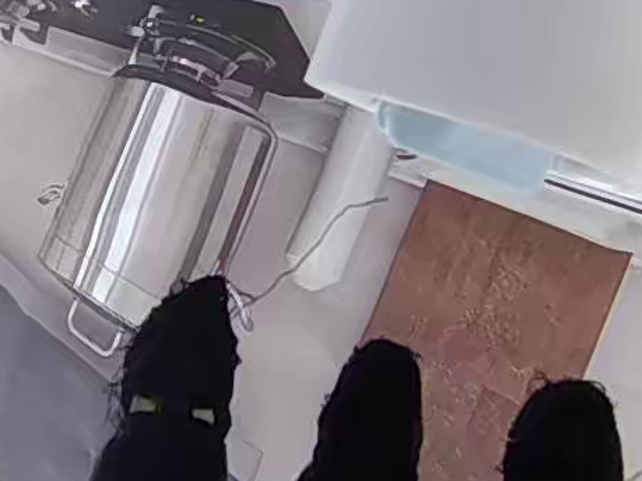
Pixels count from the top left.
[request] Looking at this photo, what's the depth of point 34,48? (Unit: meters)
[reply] 0.869 m
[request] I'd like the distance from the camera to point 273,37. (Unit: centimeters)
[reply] 68.0 cm
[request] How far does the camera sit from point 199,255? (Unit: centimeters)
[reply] 71.4 cm
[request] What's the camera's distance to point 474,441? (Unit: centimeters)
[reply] 60.4 cm
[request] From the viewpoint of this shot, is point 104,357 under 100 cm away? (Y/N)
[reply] Y
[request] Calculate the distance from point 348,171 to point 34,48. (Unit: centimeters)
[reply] 46.3 cm
